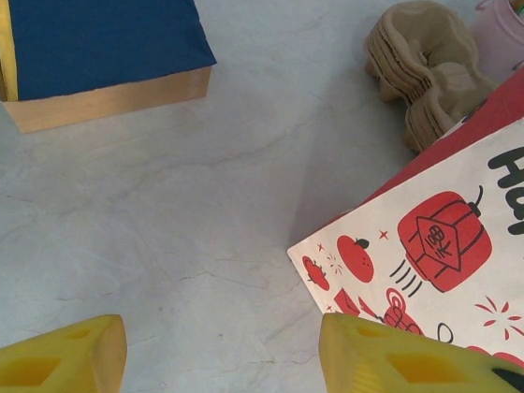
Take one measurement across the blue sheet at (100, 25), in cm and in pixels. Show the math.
Real span ≈ 19.8 cm
Edge pixels: (13, 35), (198, 14)
Span in pixels = √((198 - 13)² + (35 - 14)²) = 186 px
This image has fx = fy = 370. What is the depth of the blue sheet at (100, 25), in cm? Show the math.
Distance = focal length × real span / span in pixels = 370 × 19.8 / 186 = 39.4 cm
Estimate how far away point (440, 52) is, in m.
0.44
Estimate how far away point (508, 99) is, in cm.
16.5
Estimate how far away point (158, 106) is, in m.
0.42
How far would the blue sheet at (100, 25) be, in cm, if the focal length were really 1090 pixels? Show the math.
Distance = focal length × real span / span in pixels = 1090 × 19.8 / 186 = 116.0 cm
